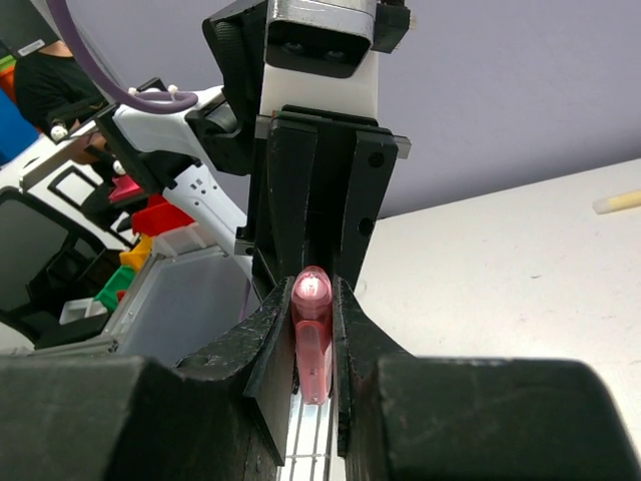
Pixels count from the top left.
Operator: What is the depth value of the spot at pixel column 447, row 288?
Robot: 63.7 centimeters from the camera.
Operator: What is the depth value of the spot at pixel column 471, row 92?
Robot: 67.6 centimeters from the camera.
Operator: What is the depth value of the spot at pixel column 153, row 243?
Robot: 100.3 centimeters from the camera.
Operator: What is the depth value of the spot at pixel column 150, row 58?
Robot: 68.5 centimeters from the camera.
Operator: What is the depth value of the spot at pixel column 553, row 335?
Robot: 51.5 centimeters from the camera.
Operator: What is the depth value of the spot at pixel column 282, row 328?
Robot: 9.8 centimeters from the camera.
